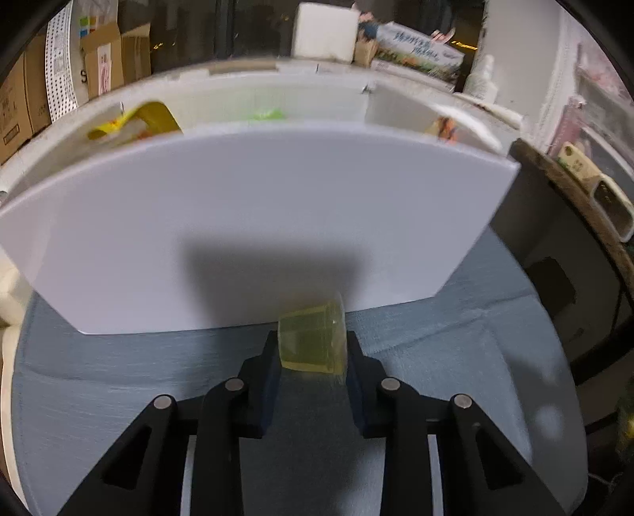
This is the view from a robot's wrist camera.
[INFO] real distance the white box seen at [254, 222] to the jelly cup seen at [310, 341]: 0.062 metres
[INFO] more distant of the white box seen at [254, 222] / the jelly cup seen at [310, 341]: the jelly cup
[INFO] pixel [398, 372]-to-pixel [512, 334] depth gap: 0.022 metres
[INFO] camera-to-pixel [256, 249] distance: 0.092 metres
